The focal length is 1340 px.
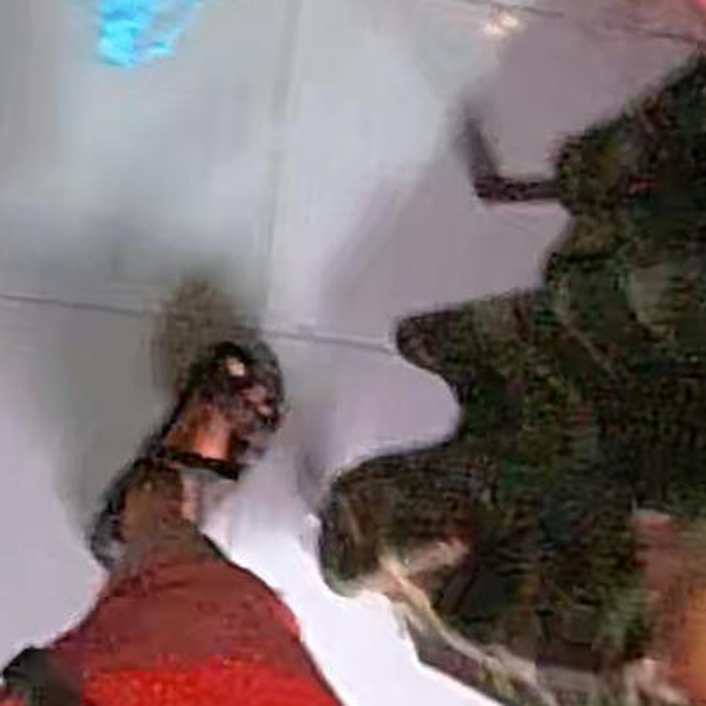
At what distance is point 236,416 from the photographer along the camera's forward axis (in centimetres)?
135.2

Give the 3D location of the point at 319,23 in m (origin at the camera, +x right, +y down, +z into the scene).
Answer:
(-0.036, -0.350, 1.430)

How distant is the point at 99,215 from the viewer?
138.0 centimetres

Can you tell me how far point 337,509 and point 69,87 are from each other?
522 millimetres

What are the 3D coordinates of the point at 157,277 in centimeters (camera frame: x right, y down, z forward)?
(-20.3, -7.9, 138.3)

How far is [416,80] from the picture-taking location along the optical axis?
1.434 metres

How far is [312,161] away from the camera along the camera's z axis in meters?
1.421

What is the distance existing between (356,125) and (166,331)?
0.299m

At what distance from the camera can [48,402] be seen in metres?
1.359

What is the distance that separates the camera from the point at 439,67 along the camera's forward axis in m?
1.437

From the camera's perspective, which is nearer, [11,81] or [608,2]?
[11,81]

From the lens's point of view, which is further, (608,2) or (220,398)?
(608,2)

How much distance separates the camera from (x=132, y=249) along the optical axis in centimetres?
138.4

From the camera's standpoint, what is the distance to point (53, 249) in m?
1.367

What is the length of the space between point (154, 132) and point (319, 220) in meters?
0.196

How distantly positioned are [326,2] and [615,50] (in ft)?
1.121

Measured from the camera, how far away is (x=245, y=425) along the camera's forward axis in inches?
53.49

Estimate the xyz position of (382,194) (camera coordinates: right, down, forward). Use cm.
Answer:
(3.1, -16.7, 142.3)

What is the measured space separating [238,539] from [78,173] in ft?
1.352

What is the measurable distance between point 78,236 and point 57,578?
350mm
